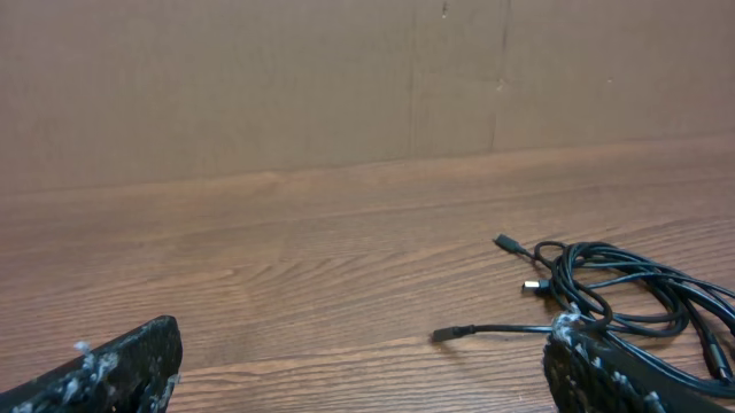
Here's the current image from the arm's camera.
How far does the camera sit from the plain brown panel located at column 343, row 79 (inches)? 21.8 inches.
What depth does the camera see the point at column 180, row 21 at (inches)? 19.2 inches.
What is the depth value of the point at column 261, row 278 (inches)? 14.8 inches.
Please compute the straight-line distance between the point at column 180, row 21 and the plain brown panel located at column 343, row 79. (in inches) 9.0 inches.
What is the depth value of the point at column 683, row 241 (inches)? 16.0 inches.
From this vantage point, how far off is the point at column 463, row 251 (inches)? 15.9 inches.
